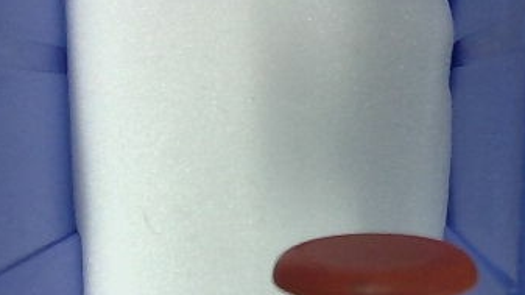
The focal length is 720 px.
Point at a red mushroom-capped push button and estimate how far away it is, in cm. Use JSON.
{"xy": [369, 281], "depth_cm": 13.8}
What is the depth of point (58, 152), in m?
0.313
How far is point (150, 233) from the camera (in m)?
0.332
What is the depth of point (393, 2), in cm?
31.8
